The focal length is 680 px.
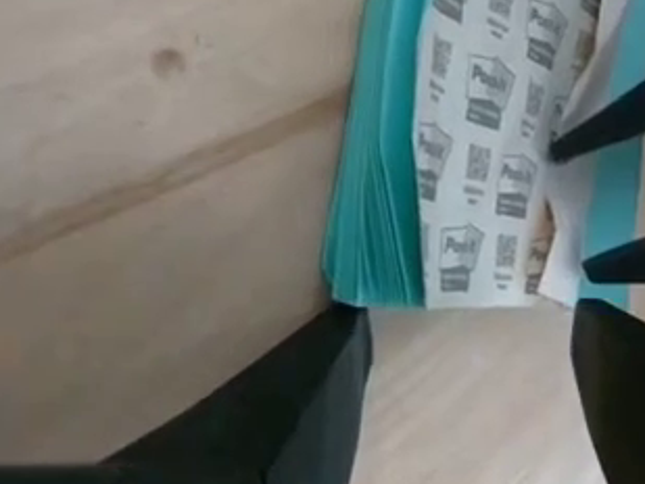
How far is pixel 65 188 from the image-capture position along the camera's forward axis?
8.2 centimetres

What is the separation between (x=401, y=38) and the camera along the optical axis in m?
0.107

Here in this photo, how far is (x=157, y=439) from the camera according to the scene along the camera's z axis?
6.5cm

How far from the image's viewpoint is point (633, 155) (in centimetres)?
16.1

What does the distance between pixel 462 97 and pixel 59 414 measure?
0.081 metres

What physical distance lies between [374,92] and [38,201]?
0.169 feet

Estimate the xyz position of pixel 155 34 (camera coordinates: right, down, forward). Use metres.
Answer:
(-0.020, -0.026, 0.085)

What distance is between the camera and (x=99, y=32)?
81 millimetres

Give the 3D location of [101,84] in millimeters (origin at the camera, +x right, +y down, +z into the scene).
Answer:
(-26, -19, 82)

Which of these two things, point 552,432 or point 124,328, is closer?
point 124,328

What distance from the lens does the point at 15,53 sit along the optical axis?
0.251ft

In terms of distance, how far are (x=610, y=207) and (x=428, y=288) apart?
0.065 meters

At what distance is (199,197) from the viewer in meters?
0.092

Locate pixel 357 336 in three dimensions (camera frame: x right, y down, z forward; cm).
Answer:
(0.5, 1.4, 9.8)

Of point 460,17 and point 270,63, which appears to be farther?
point 460,17

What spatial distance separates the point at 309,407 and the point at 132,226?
0.033 m

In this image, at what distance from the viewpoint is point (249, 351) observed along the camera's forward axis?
0.331 ft

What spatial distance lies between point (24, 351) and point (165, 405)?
0.020m

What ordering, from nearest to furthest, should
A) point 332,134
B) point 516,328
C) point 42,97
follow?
point 42,97 < point 332,134 < point 516,328

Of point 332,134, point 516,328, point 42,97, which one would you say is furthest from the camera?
point 516,328

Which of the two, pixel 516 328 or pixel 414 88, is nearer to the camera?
pixel 414 88

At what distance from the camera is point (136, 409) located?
0.091m
